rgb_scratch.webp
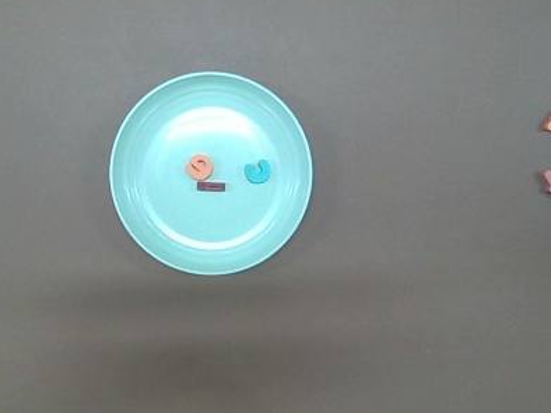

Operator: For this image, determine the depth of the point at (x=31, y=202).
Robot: 21.0 in
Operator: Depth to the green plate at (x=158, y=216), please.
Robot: 21.3 in
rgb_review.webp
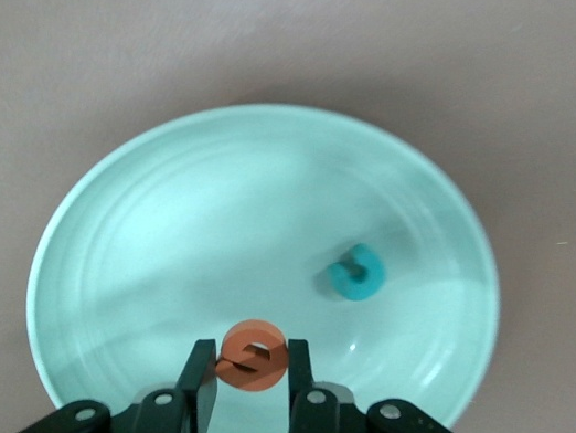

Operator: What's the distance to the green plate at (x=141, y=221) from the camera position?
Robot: 6.9 in
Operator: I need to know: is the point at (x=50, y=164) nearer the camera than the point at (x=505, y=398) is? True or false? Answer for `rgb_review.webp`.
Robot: True
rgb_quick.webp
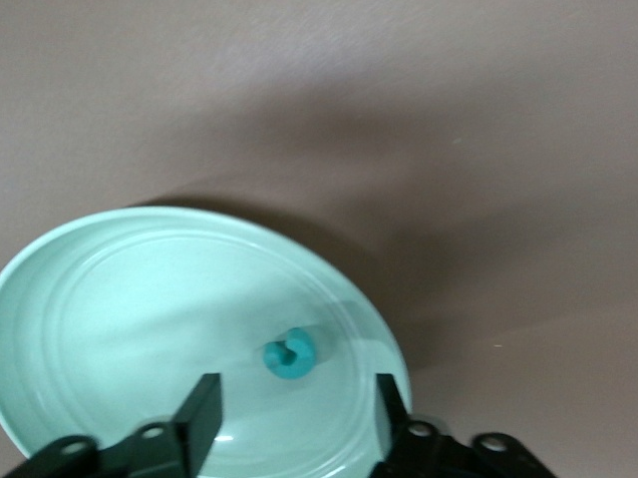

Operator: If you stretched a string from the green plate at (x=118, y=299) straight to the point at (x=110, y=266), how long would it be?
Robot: 0.7 in
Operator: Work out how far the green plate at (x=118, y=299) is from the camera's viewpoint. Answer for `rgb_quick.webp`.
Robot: 7.0 in
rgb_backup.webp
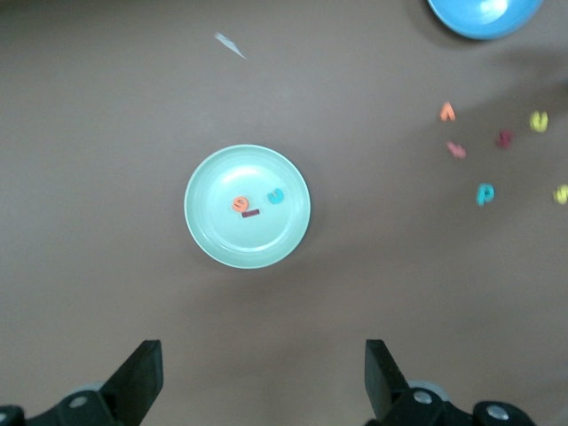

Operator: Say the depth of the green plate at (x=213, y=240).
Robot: 22.0 in
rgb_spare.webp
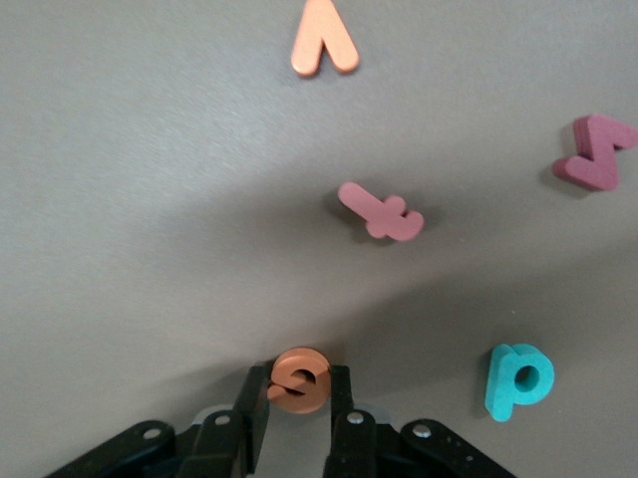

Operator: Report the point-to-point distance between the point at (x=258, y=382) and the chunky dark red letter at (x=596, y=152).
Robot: 6.0 in
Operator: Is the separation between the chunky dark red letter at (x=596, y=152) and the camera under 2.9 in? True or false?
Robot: False
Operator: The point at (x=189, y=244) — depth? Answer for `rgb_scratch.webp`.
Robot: 21.5 in
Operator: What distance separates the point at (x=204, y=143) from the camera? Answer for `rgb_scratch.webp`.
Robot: 21.3 in
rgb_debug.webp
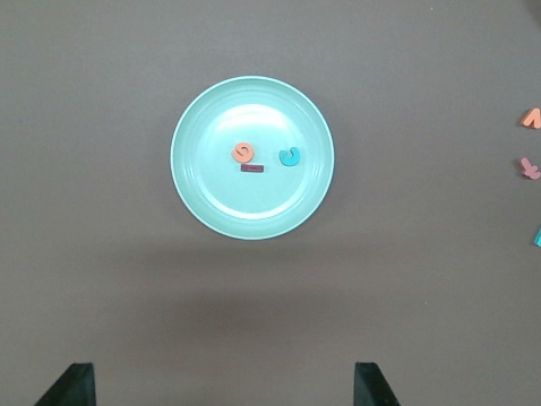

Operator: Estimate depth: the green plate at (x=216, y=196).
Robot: 21.7 in
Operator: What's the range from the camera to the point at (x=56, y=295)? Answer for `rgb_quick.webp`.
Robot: 6.8 in
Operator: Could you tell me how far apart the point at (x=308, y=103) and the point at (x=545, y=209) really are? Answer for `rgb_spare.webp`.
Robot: 4.0 in
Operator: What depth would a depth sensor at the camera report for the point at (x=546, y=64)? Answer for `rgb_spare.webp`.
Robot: 5.6 in
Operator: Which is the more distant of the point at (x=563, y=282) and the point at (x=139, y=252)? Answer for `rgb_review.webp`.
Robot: The point at (x=563, y=282)
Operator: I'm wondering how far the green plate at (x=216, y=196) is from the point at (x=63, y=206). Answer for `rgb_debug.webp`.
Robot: 7.8 in
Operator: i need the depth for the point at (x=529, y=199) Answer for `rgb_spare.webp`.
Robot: 5.9 in
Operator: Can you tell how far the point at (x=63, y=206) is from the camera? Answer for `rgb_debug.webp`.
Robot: 21.7 in
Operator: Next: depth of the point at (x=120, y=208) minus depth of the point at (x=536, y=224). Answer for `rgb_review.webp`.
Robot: -1.2 in
